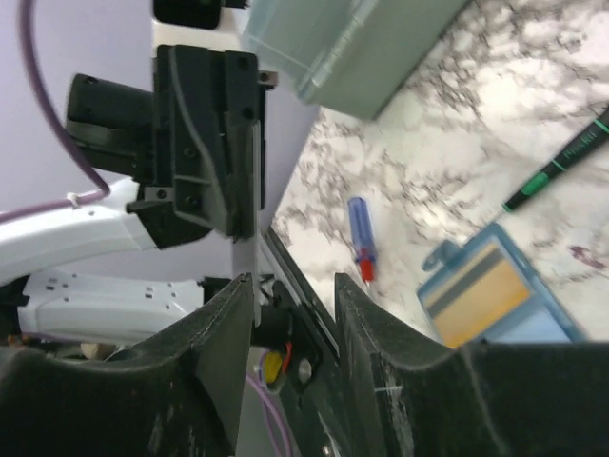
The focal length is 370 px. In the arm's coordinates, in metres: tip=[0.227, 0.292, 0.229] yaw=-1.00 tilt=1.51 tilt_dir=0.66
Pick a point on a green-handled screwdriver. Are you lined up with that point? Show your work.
Green-handled screwdriver: pixel (595, 133)
Spot straight below the gripper: (566, 356)
Error right in the image ~ 0.079 m
Error up in the image ~ 0.129 m
Image right, in the arm's axes = (cos(yaw), sin(yaw)) = (cos(-1.00), sin(-1.00)) = (0.540, -0.841)
Image up, in the arm's axes = (-sin(yaw), cos(yaw)) = (0.841, 0.540)
Move = error right * image right + error up * image up = 0.079 * (0.540, -0.841) + 0.129 * (0.841, 0.540) = (0.151, 0.003) m
Target = tip + move = (0.227, 0.292) + (0.151, 0.003) = (0.378, 0.295) m
Distance to move = sqrt(0.151**2 + 0.003**2) = 0.151 m
Lined up (within 0.02 m)? 0.151 >= 0.02, so no
